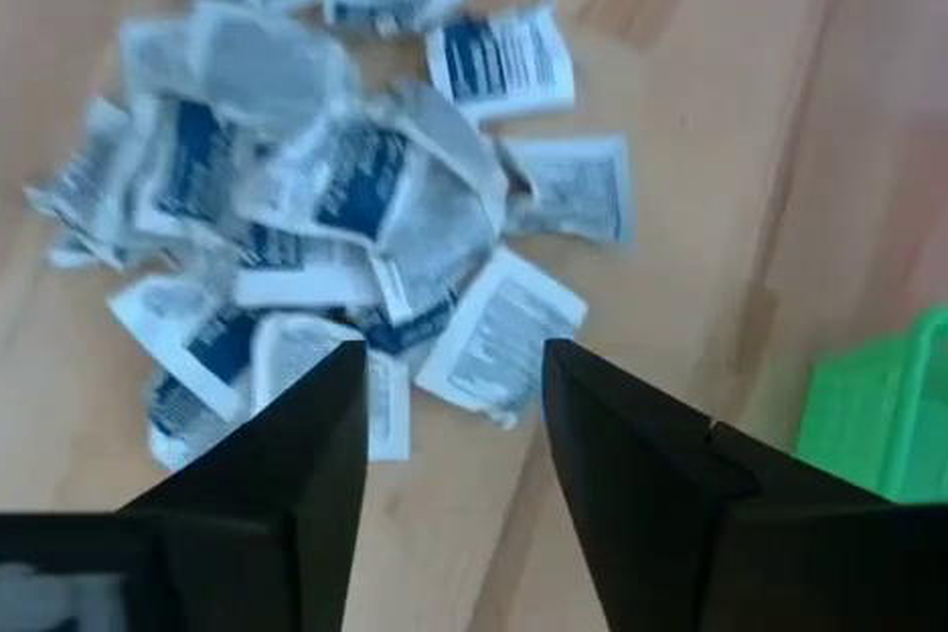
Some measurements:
Question: How much does the wrist need to advance for the fingertips to be even with the small white printed paper packet near [521, 310]?
Answer: 3.8 inches

Question: For alignment with the green bin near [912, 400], how should the TCP move across and up or down in its own frame?
Answer: Right by 4.6 inches, down by 1.3 inches

Question: How far ahead of your fingertips is the green bin, counting only the way the gripper faces?
Answer: 1.9 inches

Question: For the next grasp on the small white printed paper packet near [521, 310], shift left or shift right?
Answer: Right

